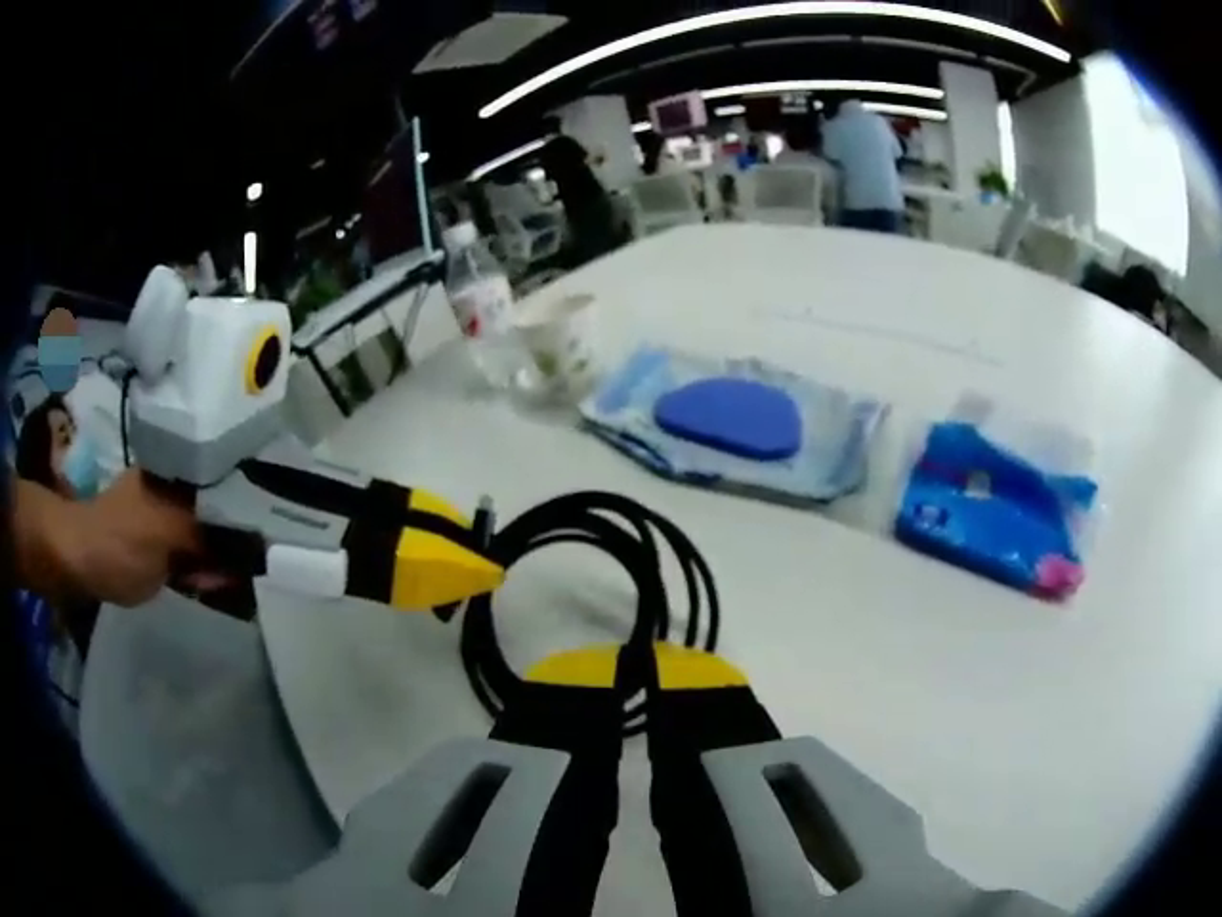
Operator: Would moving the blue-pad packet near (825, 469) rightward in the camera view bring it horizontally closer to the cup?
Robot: no
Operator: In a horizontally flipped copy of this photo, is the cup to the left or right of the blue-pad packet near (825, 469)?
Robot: right
